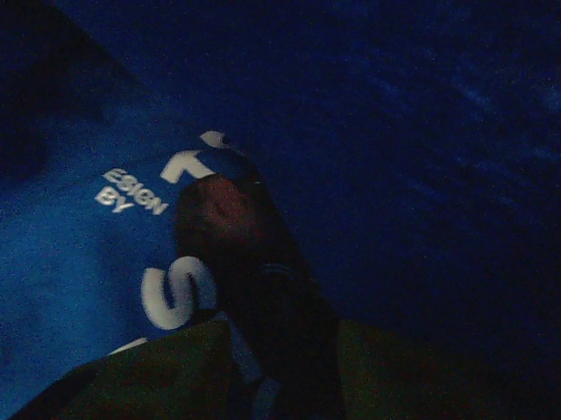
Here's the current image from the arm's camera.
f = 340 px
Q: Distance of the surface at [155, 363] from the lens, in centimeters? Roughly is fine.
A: 7 cm.
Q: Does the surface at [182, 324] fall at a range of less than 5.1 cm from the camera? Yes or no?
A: No.
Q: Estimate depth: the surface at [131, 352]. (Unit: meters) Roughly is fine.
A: 0.07 m.
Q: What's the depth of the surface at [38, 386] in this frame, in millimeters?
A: 106 mm.
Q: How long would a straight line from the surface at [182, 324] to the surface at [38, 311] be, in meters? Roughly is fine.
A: 0.05 m.
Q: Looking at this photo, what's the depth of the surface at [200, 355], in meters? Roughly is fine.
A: 0.07 m.
